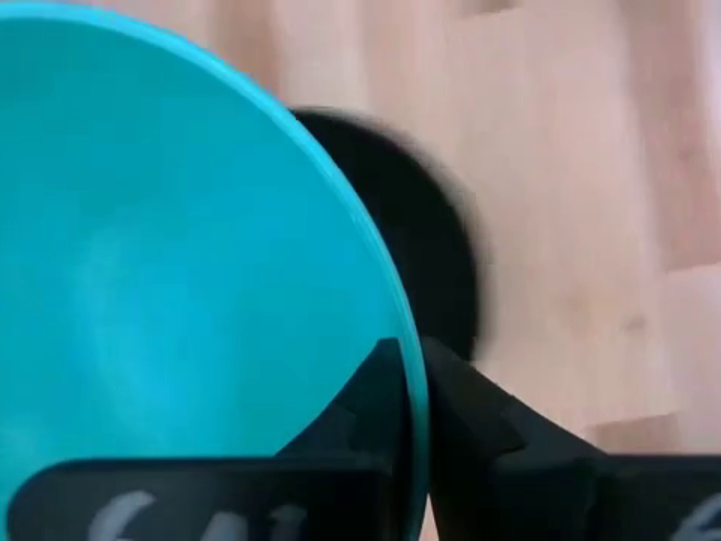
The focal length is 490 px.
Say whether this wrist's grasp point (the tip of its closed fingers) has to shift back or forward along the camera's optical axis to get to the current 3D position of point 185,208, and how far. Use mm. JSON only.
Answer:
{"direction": "forward", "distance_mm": 20}

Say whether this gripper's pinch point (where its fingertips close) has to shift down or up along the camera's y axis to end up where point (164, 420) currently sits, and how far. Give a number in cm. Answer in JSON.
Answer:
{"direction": "down", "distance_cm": 2.4}

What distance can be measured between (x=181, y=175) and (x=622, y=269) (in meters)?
0.221

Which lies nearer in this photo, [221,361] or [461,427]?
[461,427]

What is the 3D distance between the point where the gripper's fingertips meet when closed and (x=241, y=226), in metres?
0.055

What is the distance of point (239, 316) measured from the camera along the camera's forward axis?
136 millimetres

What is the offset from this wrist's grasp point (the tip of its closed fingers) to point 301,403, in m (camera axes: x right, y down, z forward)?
(-0.026, 0.016, 0.023)

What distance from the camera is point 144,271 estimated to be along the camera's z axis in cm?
13.9

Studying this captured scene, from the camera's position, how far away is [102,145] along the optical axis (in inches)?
4.75

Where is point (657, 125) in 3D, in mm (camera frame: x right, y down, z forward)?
(154, -75, 251)

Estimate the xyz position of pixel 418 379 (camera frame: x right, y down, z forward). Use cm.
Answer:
(1.0, 1.9, 8.6)

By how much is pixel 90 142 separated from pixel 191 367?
0.066 metres

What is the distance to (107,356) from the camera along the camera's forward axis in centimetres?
14.2

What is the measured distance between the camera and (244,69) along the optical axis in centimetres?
26.6

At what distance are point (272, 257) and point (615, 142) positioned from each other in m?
0.209

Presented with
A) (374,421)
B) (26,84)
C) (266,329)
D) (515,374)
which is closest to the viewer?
(374,421)

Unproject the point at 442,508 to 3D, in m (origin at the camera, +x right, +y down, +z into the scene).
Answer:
(0.014, 0.040, 0.080)

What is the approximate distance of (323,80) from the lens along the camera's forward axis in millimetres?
263

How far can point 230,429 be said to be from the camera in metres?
0.139

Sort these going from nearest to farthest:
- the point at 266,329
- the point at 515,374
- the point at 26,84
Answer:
1. the point at 26,84
2. the point at 266,329
3. the point at 515,374

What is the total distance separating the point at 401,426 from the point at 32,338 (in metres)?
0.121

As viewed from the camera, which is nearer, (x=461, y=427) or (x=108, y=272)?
(x=461, y=427)

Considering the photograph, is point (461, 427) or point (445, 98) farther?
point (445, 98)

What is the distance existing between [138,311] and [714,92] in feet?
0.951

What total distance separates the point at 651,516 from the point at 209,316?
122 millimetres

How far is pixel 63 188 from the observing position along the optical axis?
0.128 meters

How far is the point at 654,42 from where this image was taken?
0.829ft
